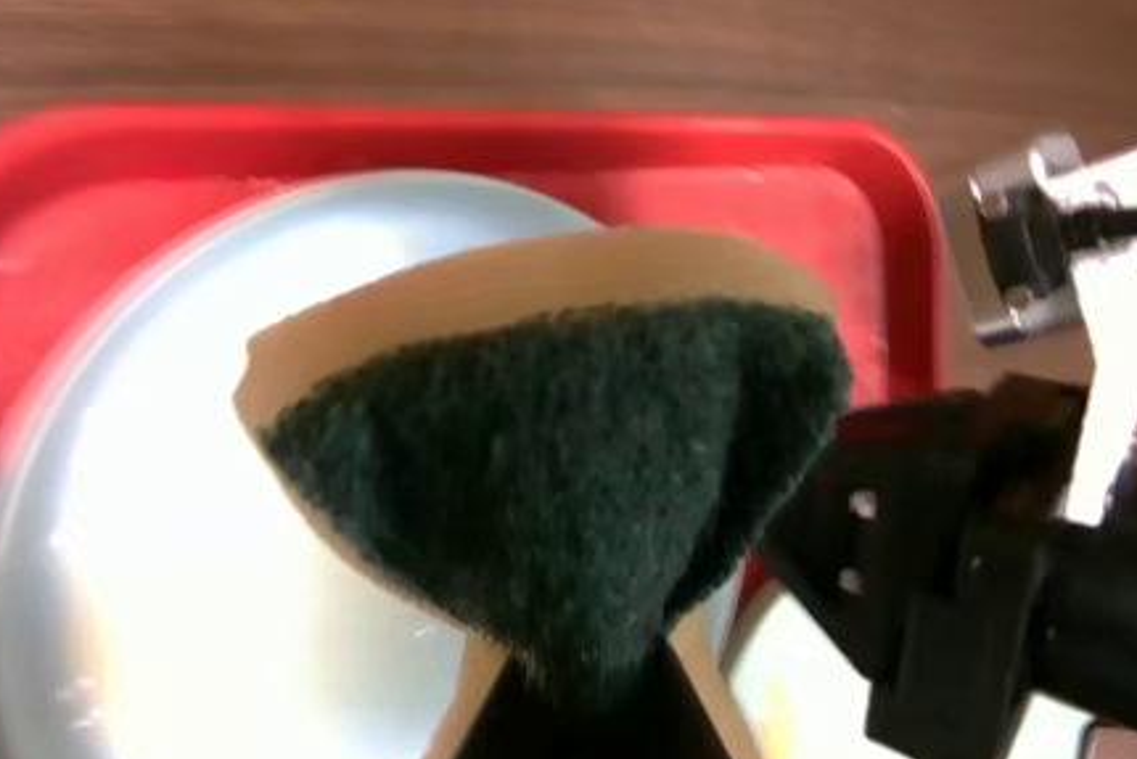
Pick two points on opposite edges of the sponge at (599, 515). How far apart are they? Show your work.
Actual size: about 4.2 cm
Edge pixels: (425, 602), (844, 394)
Size in pixels = sqrt((844 - 425)^2 + (602 - 394)^2) = 468 px
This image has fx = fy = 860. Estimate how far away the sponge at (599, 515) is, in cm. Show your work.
Distance from the camera = focal length * actual size / size in pixels = 860 * 4.2 / 468 = 7.7 cm
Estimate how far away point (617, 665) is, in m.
0.077
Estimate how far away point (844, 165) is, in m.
0.283
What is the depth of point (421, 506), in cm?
7.3
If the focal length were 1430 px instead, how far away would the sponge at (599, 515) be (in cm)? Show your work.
Distance from the camera = focal length * actual size / size in pixels = 1430 * 4.2 / 468 = 12.8 cm
